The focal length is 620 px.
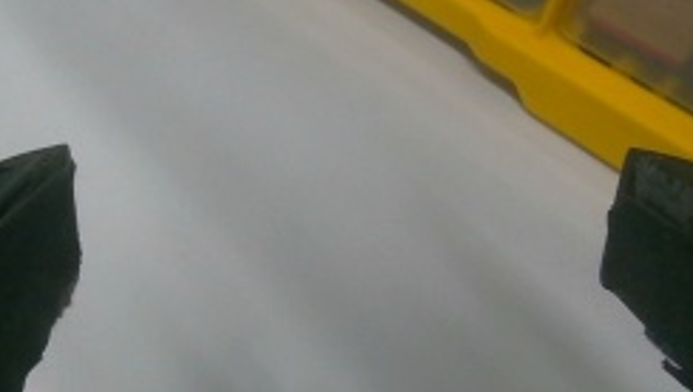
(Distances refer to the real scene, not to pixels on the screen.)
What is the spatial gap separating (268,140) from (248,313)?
65mm

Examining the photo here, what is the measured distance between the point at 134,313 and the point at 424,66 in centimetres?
14.4

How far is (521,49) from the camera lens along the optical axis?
0.221 meters

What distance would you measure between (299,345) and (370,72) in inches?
4.48

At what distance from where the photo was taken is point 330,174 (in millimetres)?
208

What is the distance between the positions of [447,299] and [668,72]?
102 millimetres

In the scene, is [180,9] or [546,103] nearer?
[546,103]

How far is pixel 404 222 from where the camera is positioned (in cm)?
20.1

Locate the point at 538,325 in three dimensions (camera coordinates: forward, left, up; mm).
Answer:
(186, -54, -36)

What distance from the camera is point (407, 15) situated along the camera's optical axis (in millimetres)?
264

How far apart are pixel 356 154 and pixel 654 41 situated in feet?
0.329

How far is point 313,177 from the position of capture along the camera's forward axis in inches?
8.15

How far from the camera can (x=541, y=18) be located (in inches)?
8.66

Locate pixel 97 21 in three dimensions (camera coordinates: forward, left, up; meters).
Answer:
(0.240, 0.103, 0.072)

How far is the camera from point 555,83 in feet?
0.720

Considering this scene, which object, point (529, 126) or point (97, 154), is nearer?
point (97, 154)

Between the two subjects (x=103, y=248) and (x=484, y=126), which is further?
(x=484, y=126)

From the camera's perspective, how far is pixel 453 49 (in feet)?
0.831

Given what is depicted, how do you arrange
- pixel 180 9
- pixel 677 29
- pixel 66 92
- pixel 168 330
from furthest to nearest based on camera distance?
pixel 180 9, pixel 66 92, pixel 677 29, pixel 168 330

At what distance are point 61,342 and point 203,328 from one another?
38mm

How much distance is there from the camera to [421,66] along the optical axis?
0.245 meters

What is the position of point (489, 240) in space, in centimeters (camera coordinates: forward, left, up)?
(20.1, -4.4, -1.3)

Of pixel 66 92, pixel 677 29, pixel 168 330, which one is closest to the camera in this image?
pixel 168 330
